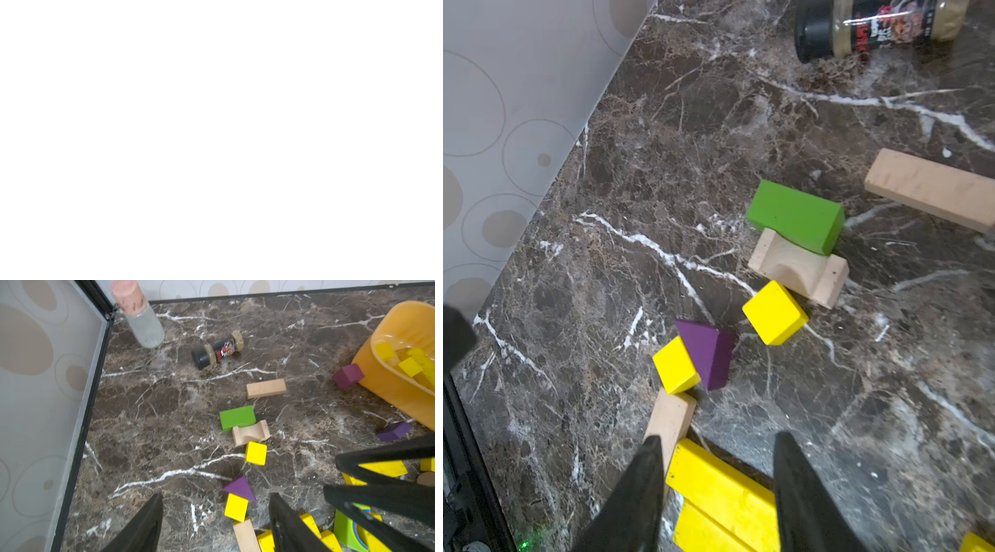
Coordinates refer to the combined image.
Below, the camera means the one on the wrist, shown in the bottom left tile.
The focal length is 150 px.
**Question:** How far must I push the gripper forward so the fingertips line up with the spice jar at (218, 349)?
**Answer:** 26.7 cm

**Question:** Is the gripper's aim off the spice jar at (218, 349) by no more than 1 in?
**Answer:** no

